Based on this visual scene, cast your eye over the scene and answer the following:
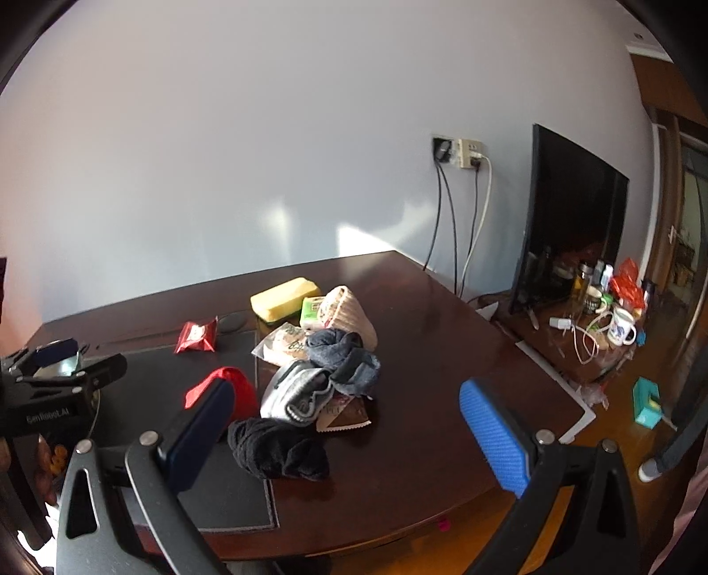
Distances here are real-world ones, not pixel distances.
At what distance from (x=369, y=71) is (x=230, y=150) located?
1.228ft

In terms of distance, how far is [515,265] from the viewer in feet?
2.854

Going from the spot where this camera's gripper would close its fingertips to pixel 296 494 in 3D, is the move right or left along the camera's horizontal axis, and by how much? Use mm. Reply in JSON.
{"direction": "left", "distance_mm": 43}

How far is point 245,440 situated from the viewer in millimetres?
186

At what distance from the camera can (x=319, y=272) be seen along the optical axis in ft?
1.968

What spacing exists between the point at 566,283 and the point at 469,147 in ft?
2.150

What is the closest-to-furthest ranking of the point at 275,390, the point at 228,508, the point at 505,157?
1. the point at 228,508
2. the point at 275,390
3. the point at 505,157

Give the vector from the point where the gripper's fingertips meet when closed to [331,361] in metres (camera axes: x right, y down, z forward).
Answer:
(-0.015, 0.023, 0.137)

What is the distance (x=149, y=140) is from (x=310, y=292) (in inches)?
20.21

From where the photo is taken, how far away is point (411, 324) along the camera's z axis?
0.403 meters

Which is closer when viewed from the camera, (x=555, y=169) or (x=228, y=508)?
(x=228, y=508)

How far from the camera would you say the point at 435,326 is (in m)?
0.395

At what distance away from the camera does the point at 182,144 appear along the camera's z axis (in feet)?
1.436

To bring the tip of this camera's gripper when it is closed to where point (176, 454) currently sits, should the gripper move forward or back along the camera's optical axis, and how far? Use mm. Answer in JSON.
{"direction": "back", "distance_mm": 71}

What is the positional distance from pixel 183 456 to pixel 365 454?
0.199m

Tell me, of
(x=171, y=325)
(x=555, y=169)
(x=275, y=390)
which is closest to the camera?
(x=275, y=390)

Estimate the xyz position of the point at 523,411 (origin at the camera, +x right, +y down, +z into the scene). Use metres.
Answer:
(0.199, 0.123, 0.238)

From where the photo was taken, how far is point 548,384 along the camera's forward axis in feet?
0.861

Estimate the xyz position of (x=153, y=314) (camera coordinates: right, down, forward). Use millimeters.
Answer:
(-411, 27, 471)

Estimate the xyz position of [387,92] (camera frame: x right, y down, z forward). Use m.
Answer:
(0.099, -0.502, 0.503)

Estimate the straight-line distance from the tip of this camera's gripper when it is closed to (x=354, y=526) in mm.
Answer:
145

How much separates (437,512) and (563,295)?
3.331ft

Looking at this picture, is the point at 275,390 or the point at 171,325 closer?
the point at 275,390

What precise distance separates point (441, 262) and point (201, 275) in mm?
664

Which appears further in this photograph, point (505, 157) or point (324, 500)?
point (505, 157)

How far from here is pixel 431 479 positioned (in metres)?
0.191

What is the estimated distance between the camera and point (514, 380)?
28.0 cm
